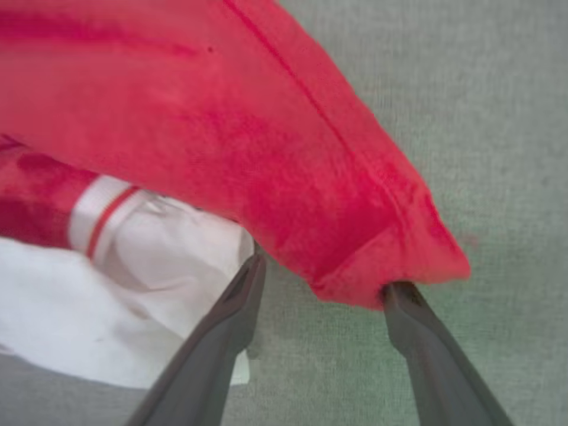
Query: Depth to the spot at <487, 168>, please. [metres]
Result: 0.141 metres
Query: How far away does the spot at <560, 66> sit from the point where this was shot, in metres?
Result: 0.144 metres
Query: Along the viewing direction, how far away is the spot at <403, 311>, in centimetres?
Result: 8.1 centimetres
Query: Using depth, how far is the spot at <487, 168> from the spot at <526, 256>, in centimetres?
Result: 5.0 centimetres
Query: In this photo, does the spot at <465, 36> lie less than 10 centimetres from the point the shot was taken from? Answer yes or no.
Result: no
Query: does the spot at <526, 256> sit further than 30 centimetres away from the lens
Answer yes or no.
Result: no
